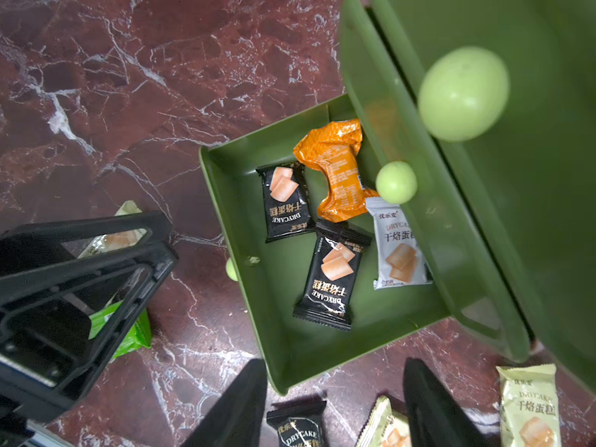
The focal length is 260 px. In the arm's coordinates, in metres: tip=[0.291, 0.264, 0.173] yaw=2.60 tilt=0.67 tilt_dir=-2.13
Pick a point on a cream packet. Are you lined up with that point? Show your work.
Cream packet: at (529, 404)
Where the gripper would land if lowered vertically: (334, 319)
Error right in the picture ≈ 0.171 m
Error up in the picture ≈ -0.067 m
Picture right, in the arm's axes = (cos(yaw), sin(yaw)) = (cos(2.60), sin(2.60)) = (-0.857, 0.516)
Picture up, in the arm's axes = (-sin(yaw), cos(yaw)) = (-0.516, -0.857)
Move = error right * picture right + error up * picture up = 0.171 * (-0.857, 0.516) + (-0.067) * (-0.516, -0.857) = (-0.112, 0.146) m
Goal = tip + move = (0.291, 0.264) + (-0.112, 0.146) = (0.179, 0.410) m
Distance to move = sqrt((-0.112)^2 + 0.146^2) = 0.184 m
Lined up (within 0.02 m)? 0.184 >= 0.02, so no
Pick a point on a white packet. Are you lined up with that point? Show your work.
White packet: at (402, 264)
Where the gripper would land if lowered vertically: (334, 319)
Error right in the picture ≈ 0.062 m
Error up in the picture ≈ 0.046 m
Picture right, in the arm's axes = (cos(yaw), sin(yaw)) = (cos(2.60), sin(2.60)) = (-0.857, 0.516)
Picture up, in the arm's axes = (-sin(yaw), cos(yaw)) = (-0.516, -0.857)
Move = error right * picture right + error up * picture up = 0.062 * (-0.857, 0.516) + 0.046 * (-0.516, -0.857) = (-0.077, -0.007) m
Goal = tip + move = (0.291, 0.264) + (-0.077, -0.007) = (0.214, 0.257) m
Distance to move = sqrt((-0.077)^2 + (-0.007)^2) = 0.077 m
Lined up (within 0.02 m)? 0.077 >= 0.02, so no
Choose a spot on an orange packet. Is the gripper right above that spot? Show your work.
Orange packet: at (328, 148)
Where the gripper would land if lowered vertically: (334, 319)
Error right in the picture ≈ -0.006 m
Error up in the picture ≈ 0.148 m
Picture right, in the arm's axes = (cos(yaw), sin(yaw)) = (cos(2.60), sin(2.60)) = (-0.857, 0.516)
Picture up, in the arm's axes = (-sin(yaw), cos(yaw)) = (-0.516, -0.857)
Move = error right * picture right + error up * picture up = -0.006 * (-0.857, 0.516) + 0.148 * (-0.516, -0.857) = (-0.071, -0.130) m
Goal = tip + move = (0.291, 0.264) + (-0.071, -0.130) = (0.220, 0.134) m
Distance to move = sqrt((-0.071)^2 + (-0.130)^2) = 0.148 m
Lined up (within 0.02 m)? 0.148 >= 0.02, so no
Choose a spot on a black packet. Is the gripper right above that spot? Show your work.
Black packet: at (290, 221)
Where the gripper would land if lowered vertically: (334, 319)
Error right in the picture ≈ -0.042 m
Error up in the picture ≈ 0.083 m
Picture right, in the arm's axes = (cos(yaw), sin(yaw)) = (cos(2.60), sin(2.60)) = (-0.857, 0.516)
Picture up, in the arm's axes = (-sin(yaw), cos(yaw)) = (-0.516, -0.857)
Move = error right * picture right + error up * picture up = -0.042 * (-0.857, 0.516) + 0.083 * (-0.516, -0.857) = (-0.007, -0.093) m
Goal = tip + move = (0.291, 0.264) + (-0.007, -0.093) = (0.284, 0.171) m
Distance to move = sqrt((-0.007)^2 + (-0.093)^2) = 0.093 m
Lined up (within 0.02 m)? 0.093 >= 0.02, so no
